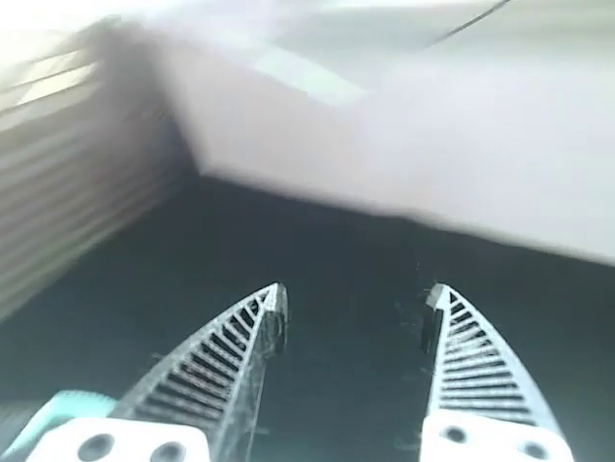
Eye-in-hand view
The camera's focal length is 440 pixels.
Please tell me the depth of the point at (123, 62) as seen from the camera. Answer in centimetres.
65.4 cm
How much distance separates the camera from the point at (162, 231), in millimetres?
699 mm
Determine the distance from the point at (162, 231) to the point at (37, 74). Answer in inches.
10.5 in
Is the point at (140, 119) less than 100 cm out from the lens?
yep
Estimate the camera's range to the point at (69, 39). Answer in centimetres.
59.2 cm
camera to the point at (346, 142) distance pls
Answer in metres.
0.510 m
